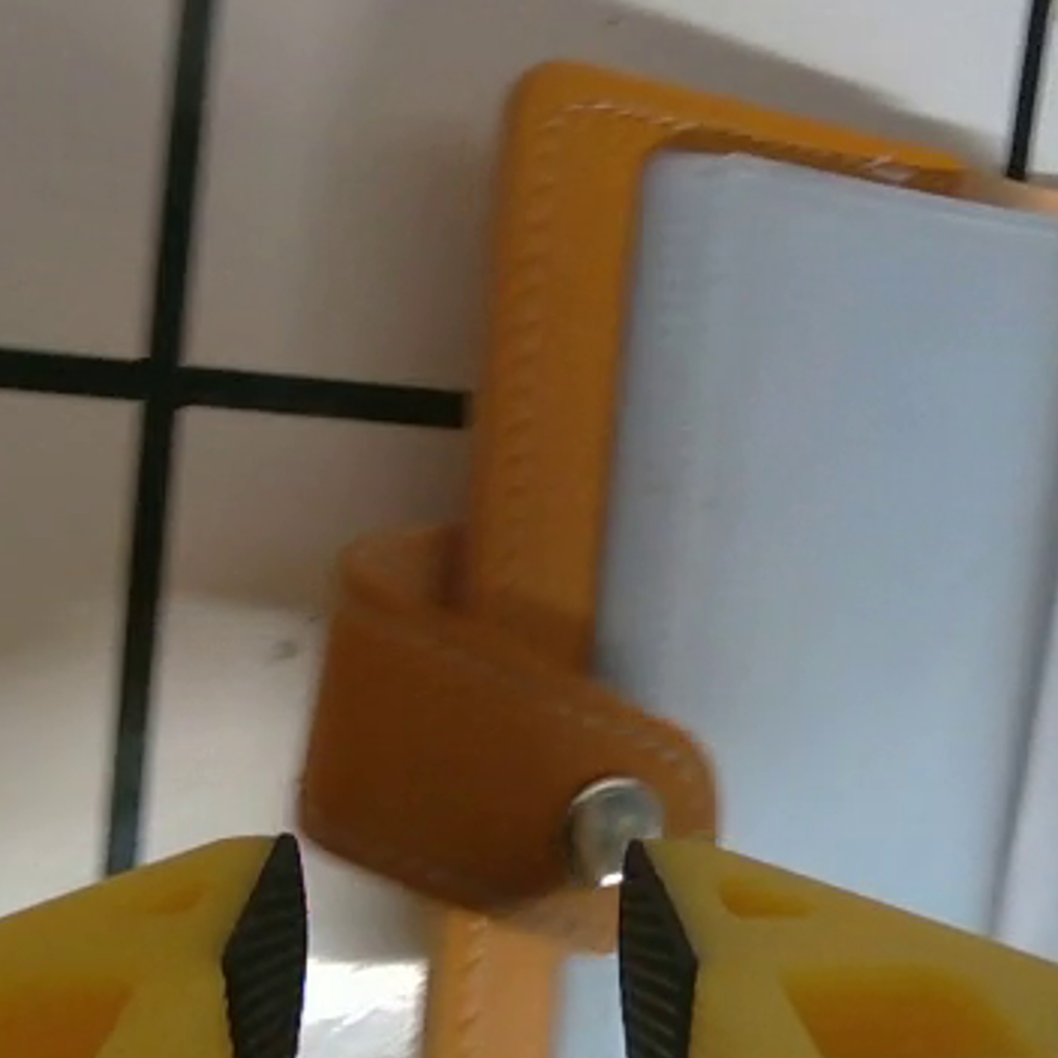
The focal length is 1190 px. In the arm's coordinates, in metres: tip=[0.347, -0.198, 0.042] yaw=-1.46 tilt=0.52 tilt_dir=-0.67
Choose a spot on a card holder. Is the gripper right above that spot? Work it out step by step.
Card holder: at (557, 335)
Where the gripper would land: (424, 849)
Offset right in the picture ~ 0.017 m
Offset up in the picture ~ 0.043 m
Picture right, in the arm's axes = (cos(yaw), sin(yaw)) = (cos(-1.46), sin(-1.46)) = (0.111, -0.994)
Picture up, in the arm's axes = (-sin(yaw), cos(yaw)) = (0.994, 0.111)
Move = offset right * picture right + offset up * picture up = 0.017 * (0.111, -0.994) + 0.043 * (0.994, 0.111) = (0.045, -0.012) m
Target = tip + move = (0.347, -0.198) + (0.045, -0.012) = (0.392, -0.210) m
Length of the move = sqrt(0.045**2 + (-0.012)**2) = 0.047 m
Lined up (within 0.02 m)? 0.047 >= 0.02, so no
